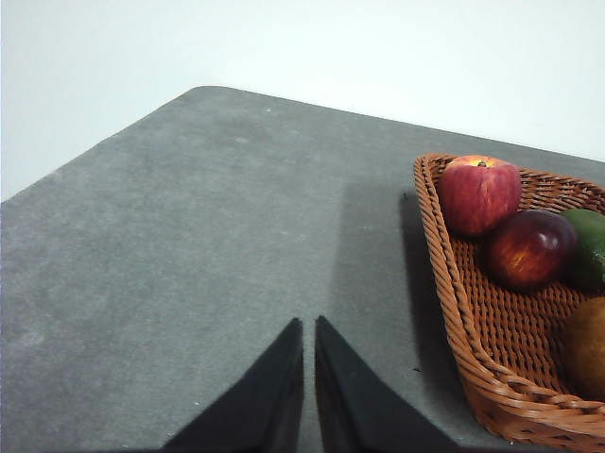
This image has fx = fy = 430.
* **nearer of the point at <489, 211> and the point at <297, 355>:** The point at <297, 355>.
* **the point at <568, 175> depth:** 62.2 centimeters.
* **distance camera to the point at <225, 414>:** 7.6 centimeters.
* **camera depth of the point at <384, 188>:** 48.9 centimeters.
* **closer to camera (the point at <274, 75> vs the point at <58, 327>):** The point at <58, 327>.
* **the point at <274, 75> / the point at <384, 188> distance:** 32.2 centimeters.
